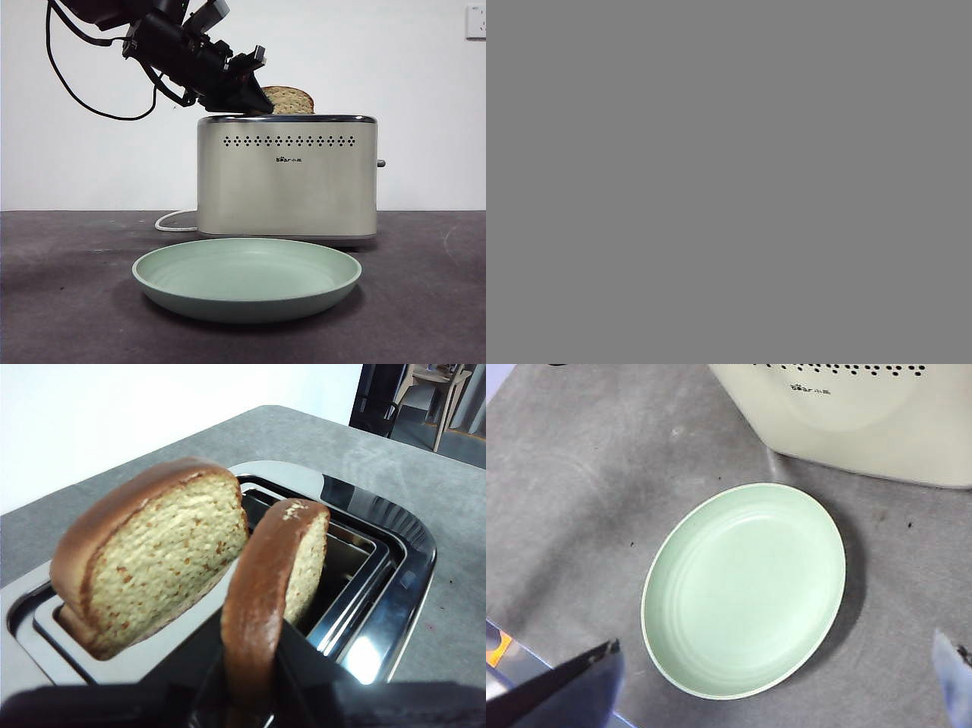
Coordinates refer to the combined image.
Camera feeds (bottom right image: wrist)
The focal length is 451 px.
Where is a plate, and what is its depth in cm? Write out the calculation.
Position in the image: (745, 588)
Edge pixels: (661, 673), (825, 509)
Span in pixels = sqrt((825 - 661)^2 + (673 - 509)^2) = 232 px
Real span: about 19.6 cm
Distance from the camera = focal length * real span / span in pixels = 451 * 19.6 / 232 = 38.1 cm
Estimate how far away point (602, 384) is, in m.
0.654
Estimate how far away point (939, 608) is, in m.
0.343
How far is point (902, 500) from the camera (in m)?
0.391
